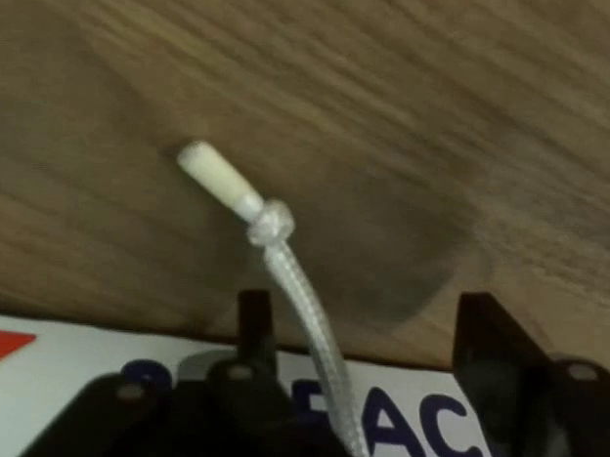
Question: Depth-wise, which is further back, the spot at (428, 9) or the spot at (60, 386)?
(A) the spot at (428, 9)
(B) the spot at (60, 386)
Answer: (B)

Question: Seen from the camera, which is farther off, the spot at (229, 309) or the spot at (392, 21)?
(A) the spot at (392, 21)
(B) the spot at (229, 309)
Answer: (B)

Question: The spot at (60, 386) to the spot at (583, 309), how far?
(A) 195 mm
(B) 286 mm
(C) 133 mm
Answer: (C)

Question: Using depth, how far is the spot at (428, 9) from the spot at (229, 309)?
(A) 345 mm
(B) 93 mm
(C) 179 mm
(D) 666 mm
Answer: (B)

